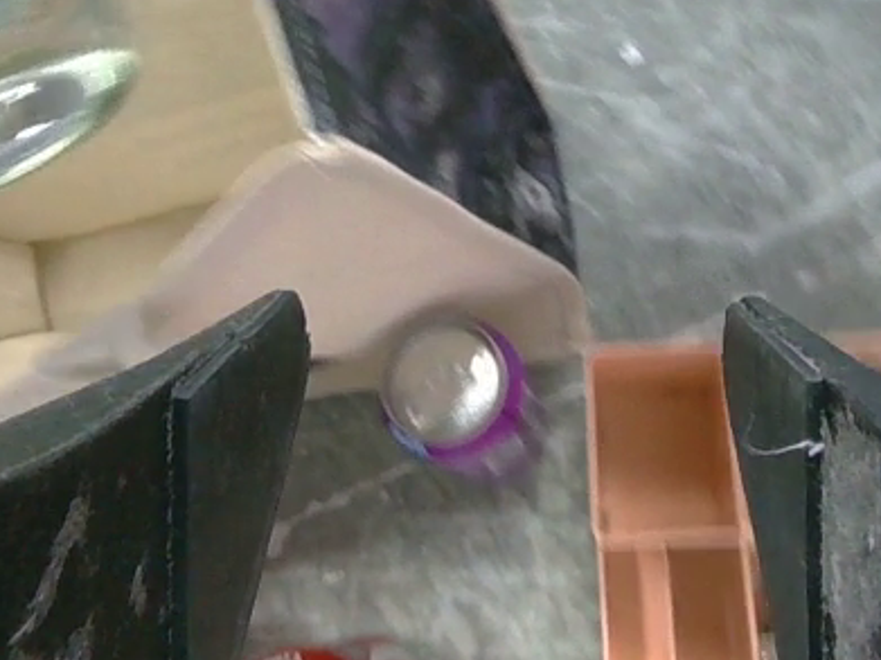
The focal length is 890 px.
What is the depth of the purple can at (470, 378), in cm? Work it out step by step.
True size ≈ 6.3 cm
Endpoints: (446, 469), (485, 325)
Apparent size = √((485 − 446)² + (469 − 325)²) = 149 px
Depth = focal length × true size ÷ apparent size = 890 × 6.3 ÷ 149 = 37.6 cm
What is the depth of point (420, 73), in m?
0.370
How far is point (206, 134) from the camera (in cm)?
49.9
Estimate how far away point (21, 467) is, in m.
0.072
